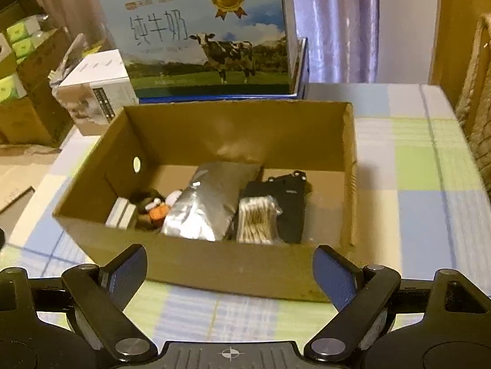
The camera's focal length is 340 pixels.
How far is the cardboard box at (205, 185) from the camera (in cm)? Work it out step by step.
Actual size ≈ 24.7 cm
Edge pixels: (200, 288), (210, 102)
Apparent size = √((210 - 200)² + (288 - 102)²) = 186 px
Depth = focal length × actual size / apparent size = 340 × 24.7 / 186 = 45.2 cm
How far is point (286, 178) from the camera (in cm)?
46.1
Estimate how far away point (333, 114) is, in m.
0.415
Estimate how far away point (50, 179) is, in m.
0.611
